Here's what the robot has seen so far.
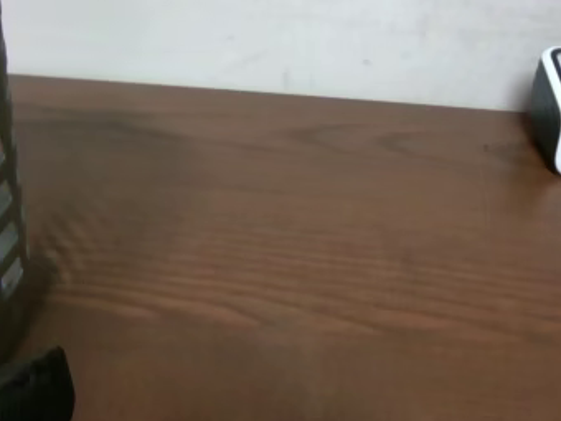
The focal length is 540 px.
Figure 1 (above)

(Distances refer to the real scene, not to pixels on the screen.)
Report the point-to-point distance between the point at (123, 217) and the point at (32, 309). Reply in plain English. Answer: That's roughly 3.9 inches.
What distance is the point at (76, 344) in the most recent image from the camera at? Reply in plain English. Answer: It's roughly 12.4 inches from the lens.
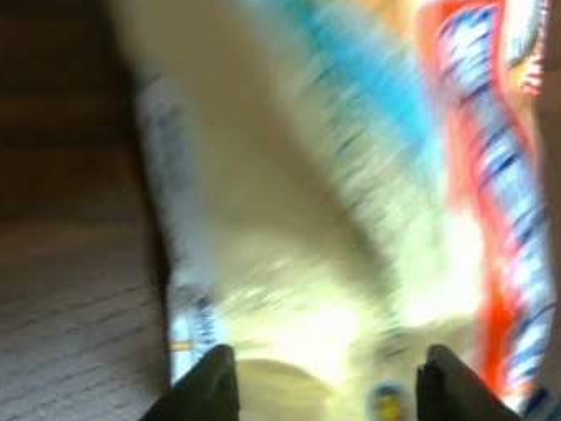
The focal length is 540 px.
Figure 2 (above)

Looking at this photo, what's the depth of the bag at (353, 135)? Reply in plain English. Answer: About 3.9 inches from the camera.
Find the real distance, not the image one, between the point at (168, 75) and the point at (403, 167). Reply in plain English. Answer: Around 2.0 inches, point to point.
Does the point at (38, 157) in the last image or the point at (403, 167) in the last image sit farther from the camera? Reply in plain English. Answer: The point at (38, 157) in the last image is further away.
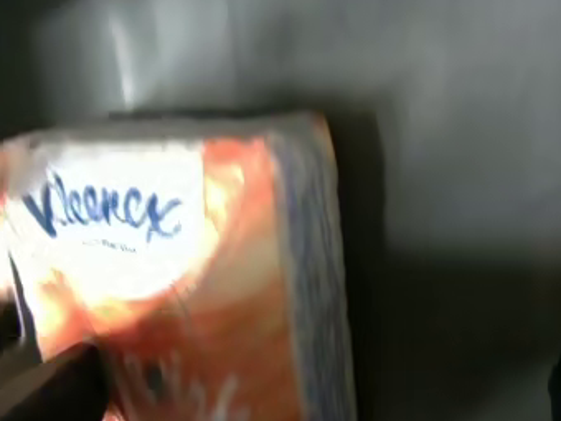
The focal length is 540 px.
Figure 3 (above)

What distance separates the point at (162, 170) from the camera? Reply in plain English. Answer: Depth: 3.1 inches.
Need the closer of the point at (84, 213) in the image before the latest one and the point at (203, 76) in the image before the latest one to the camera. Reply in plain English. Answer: the point at (203, 76) in the image before the latest one
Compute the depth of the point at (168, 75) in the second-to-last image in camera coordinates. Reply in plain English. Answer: Depth: 4.4 inches.
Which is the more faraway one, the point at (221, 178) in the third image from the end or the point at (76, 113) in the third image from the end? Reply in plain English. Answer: The point at (76, 113) in the third image from the end is farther.
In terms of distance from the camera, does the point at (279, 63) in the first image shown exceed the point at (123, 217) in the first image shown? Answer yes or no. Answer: Yes.
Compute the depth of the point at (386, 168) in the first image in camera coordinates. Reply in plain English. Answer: 18.6 inches.
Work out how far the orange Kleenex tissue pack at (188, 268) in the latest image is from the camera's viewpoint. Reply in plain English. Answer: Close to 3.1 inches.
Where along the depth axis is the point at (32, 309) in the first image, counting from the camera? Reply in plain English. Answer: It's 13.2 inches away.
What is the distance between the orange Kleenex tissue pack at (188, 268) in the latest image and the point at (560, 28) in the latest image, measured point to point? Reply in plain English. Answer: My estimate is 2.6 inches.
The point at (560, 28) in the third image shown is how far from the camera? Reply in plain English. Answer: The depth is 3.1 inches.
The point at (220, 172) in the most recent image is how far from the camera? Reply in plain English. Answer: I'd say 3.0 inches.
